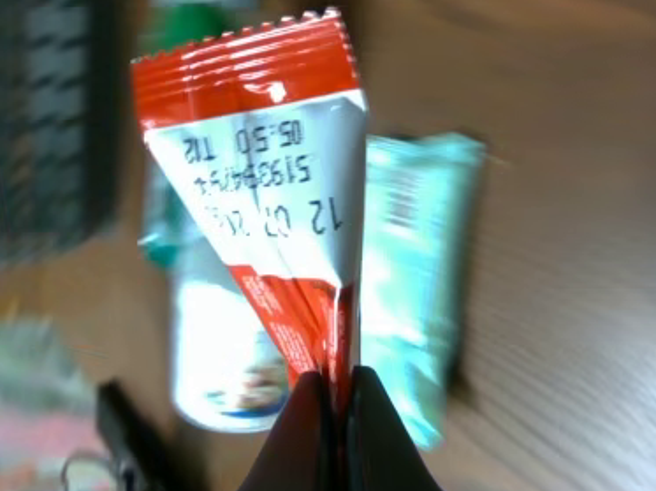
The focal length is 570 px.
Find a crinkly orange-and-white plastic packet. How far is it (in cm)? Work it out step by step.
Position in the image: (250, 102)
Edges: (229, 34), (339, 411)
Span in the image = sqrt((339 - 229)**2 + (411 - 34)**2) = 393 px
True span ~ 5.7 cm
Distance from the camera = focal length * true span / span in the image = 570 * 5.7 / 393 = 8.3 cm
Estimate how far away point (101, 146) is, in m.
0.566
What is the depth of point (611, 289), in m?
0.196
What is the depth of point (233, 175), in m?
0.084
